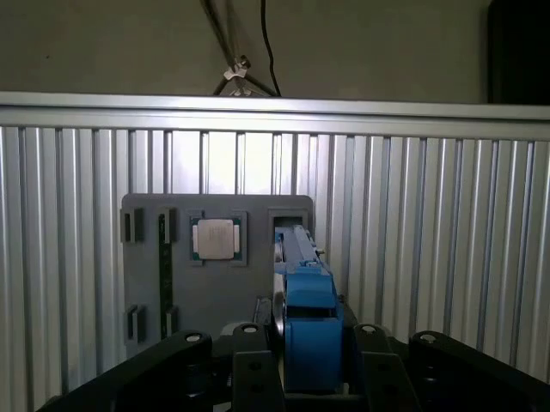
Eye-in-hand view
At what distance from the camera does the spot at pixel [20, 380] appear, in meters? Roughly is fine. 0.39
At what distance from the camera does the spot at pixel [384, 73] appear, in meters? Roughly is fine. 1.13
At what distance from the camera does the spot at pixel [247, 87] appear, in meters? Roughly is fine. 0.92
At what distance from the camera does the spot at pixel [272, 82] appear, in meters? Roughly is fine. 1.12
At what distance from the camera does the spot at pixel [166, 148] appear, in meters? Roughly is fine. 0.37
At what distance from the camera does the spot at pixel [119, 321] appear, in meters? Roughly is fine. 0.38
